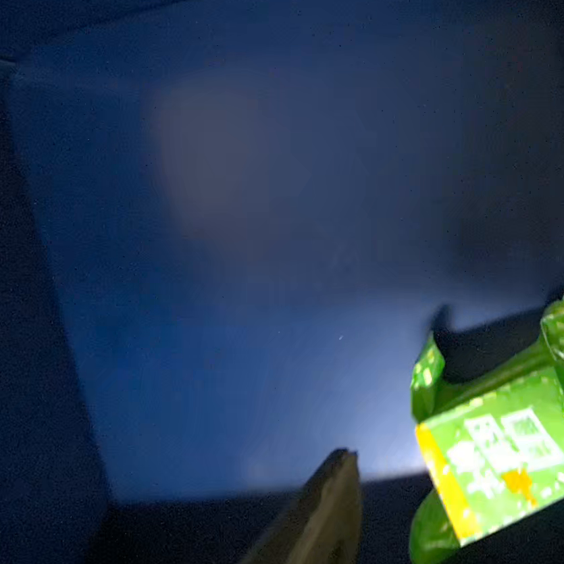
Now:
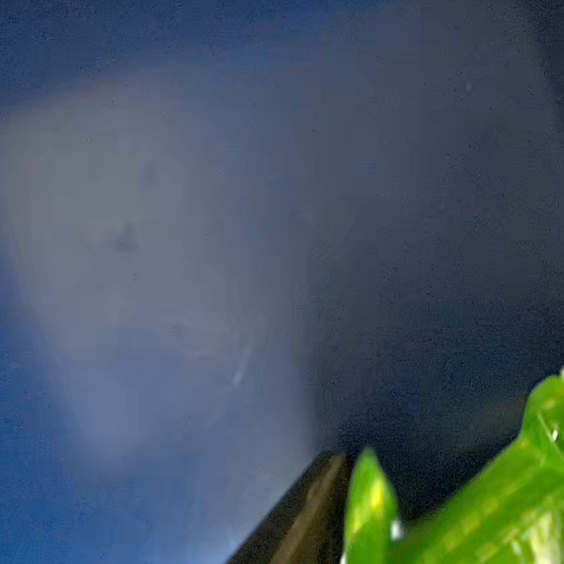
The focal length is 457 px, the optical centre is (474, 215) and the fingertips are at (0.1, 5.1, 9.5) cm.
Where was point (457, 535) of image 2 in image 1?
[480, 388]
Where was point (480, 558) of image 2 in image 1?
[488, 398]
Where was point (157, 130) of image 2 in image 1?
[296, 98]
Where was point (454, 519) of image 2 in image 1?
[481, 381]
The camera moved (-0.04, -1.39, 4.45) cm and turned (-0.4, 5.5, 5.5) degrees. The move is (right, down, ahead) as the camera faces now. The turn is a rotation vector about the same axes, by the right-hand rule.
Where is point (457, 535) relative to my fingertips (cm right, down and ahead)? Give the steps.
Match in image 1: (480, 388)
Lens distortion: small
With the camera's turn undone = (480, 388) rotated by (0.4, -5.5, -5.5) degrees = (453, 385)
Parallax in y = 385 - 535 = -150 px
Pixels from centre = 385 - 215 = 170 px
Depth = (focal length · move down - pixels from centre · move ahead) / parallax = (457 · (-1.39) - 170 · 4.45) / (-150) = (-635.23 - 756.5) / (-150) = -1391.73 / (-150) = 9.3 cm
Right of the camera ≈ -0.4 cm
Down from the camera ≈ 6.1 cm
From the fingertips = (right, down, depth) - fingertips = (-0.4, 6.1, 9.3) - (0.1, 5.1, 9.5) = (-0.5, 1.0, -0.2) cm
Would the fingertips close on that exact spot? yes
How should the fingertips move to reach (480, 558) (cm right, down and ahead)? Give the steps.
Match in image 1: (488, 398)
Lens distortion: small
With the camera's turn undone = (488, 398) rotated by (0.4, -5.5, -5.5) degrees = (461, 394)
Parallax in y = 394 - 558 = -164 px
Pixels from centre = 394 - 215 = 179 px
Depth = (focal length · move down - pixels from centre · move ahead) / parallax = (457 · (-1.39) - 179 · 4.45) / (-164) = (-635.23 - 796.55) / (-164) = -1431.78 / (-164) = 8.7 cm
Right of the camera ≈ 0.1 cm
Down from the camera ≈ 6.1 cm
From the fingertips = (right, down, depth) - fingertips = (0.1, 6.1, 8.7) - (0.1, 5.1, 9.5) = (0.0, 1.0, -0.8) cm
Would the fingertips close on that exact spot? yes
